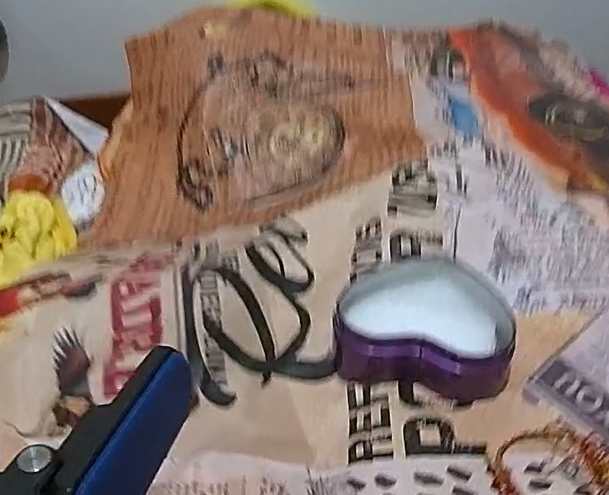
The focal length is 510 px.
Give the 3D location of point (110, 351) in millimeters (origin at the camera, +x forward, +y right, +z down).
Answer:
(305, -127, 67)

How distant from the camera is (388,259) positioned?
35.2 centimetres

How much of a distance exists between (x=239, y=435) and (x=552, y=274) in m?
0.24

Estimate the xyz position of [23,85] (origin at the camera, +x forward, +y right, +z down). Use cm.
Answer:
(147.2, -98.2, -51.3)

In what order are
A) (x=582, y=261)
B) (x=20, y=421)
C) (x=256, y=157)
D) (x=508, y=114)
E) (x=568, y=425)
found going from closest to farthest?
(x=568, y=425) → (x=20, y=421) → (x=582, y=261) → (x=256, y=157) → (x=508, y=114)

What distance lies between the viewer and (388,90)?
24.87 inches

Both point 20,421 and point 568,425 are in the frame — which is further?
point 20,421

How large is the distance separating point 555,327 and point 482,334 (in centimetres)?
7.0

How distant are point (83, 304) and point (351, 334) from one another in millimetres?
191

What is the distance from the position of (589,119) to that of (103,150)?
2.343ft

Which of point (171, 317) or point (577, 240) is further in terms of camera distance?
point (577, 240)

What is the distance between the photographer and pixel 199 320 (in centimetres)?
32.1

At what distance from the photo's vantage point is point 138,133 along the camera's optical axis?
0.65m

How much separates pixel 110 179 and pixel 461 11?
1.20m

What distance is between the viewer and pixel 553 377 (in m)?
0.26

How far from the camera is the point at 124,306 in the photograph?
32.9 centimetres

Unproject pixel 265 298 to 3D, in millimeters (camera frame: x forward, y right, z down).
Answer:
(353, -28, 36)

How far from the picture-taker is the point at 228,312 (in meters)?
0.33

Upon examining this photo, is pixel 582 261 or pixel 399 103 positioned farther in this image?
pixel 399 103

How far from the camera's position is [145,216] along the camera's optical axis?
0.58 m

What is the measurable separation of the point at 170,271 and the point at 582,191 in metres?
0.49

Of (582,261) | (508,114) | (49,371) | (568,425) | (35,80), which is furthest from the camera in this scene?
(35,80)

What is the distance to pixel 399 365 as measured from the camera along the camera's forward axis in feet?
0.85
